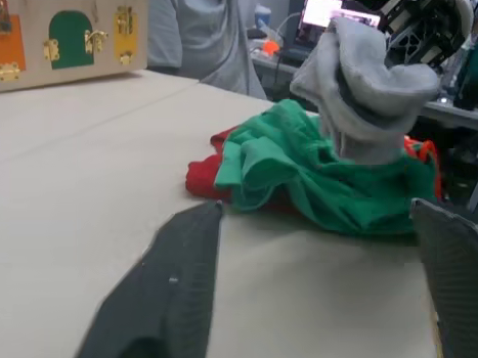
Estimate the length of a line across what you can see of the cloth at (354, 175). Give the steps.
Real size ≈ 19.9 cm
Endpoints: (223, 145), (434, 194)
Size in pixels = √((434 - 223)² + (194 - 145)²) = 217 px
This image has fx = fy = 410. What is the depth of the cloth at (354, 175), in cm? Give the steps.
Depth = focal length × real size / size in pixels = 410 × 19.9 / 217 = 37.6 cm
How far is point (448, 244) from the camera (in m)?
0.078
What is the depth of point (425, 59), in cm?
29.7
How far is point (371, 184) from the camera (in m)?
0.353
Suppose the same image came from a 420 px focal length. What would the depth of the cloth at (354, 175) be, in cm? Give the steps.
Depth = focal length × real size / size in pixels = 420 × 19.9 / 217 = 38.5 cm
